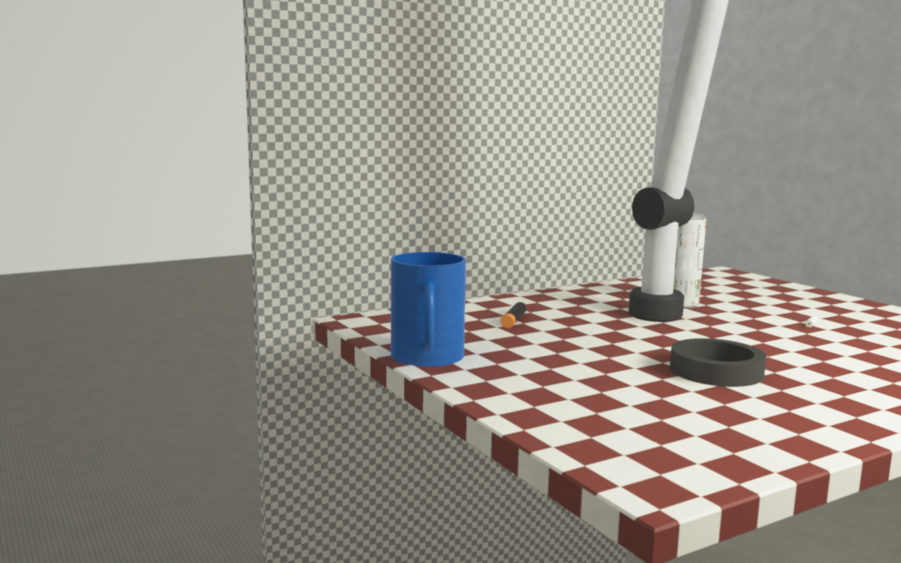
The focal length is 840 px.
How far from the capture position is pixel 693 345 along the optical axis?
95.8cm

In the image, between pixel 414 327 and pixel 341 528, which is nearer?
pixel 414 327

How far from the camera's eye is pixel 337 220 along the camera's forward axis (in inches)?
52.44

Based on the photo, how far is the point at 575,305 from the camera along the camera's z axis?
3.981ft

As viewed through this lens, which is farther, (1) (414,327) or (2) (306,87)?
(2) (306,87)

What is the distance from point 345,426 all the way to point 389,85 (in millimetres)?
568

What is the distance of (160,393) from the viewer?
2.891m

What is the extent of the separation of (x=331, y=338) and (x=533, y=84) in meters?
0.654

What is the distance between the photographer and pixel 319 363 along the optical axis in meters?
1.365

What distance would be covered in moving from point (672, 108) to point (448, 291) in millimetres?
400

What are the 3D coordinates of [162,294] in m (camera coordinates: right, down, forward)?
(-1.472, 0.067, 4.289)

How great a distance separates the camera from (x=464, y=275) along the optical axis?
94.2cm

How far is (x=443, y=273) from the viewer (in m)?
0.912

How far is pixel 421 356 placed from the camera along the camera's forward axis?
92.9 centimetres

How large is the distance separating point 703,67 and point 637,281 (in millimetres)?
432

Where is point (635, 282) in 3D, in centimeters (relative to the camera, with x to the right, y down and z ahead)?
(30.3, 0.2, 137.3)

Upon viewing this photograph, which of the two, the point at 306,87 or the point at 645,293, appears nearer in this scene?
the point at 645,293
